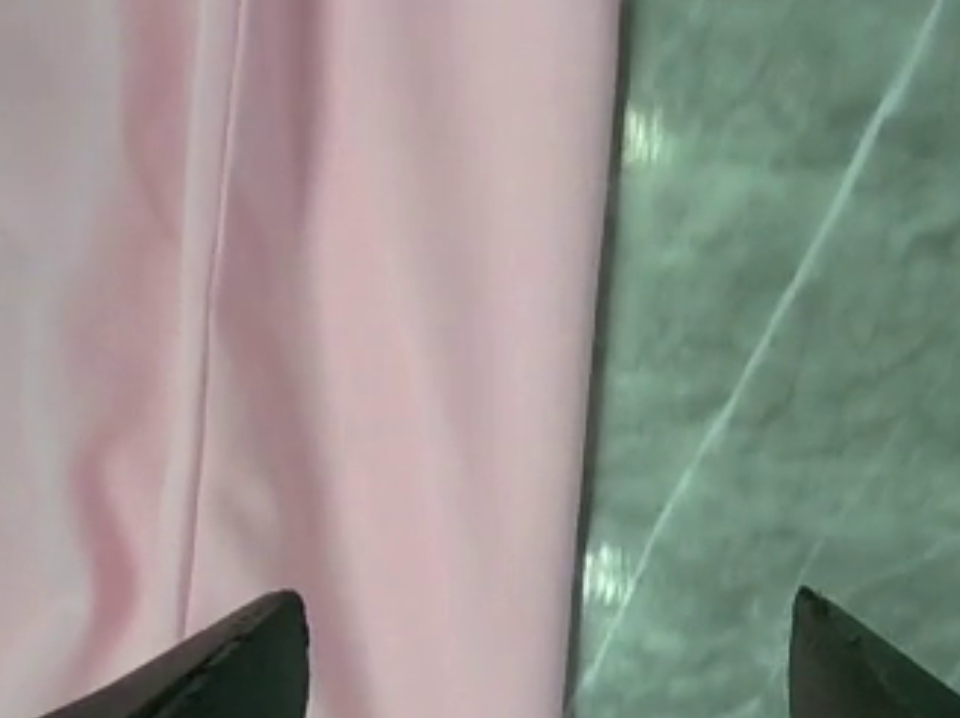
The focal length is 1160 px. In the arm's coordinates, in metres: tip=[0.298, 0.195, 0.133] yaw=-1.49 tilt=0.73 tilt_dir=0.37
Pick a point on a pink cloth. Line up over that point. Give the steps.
Pink cloth: pixel (216, 77)
Going straight down, the gripper lands at: (699, 466)
Error right in the picture ≈ -0.113 m
Error up in the picture ≈ 0.090 m
Picture right, in the arm's axes = (cos(yaw), sin(yaw)) = (cos(-1.49), sin(-1.49)) = (0.081, -0.997)
Picture up, in the arm's axes = (-sin(yaw), cos(yaw)) = (0.997, 0.081)
Move = error right · picture right + error up · picture up = -0.113 · (0.081, -0.997) + 0.090 · (0.997, 0.081) = (0.081, 0.120) m
Goal = tip + move = (0.298, 0.195) + (0.081, 0.120) = (0.379, 0.315) m
Distance to move = √(0.081² + 0.120²) = 0.145 m
Lined up before moving (within 0.02 m)? 0.145 ≥ 0.02, so no
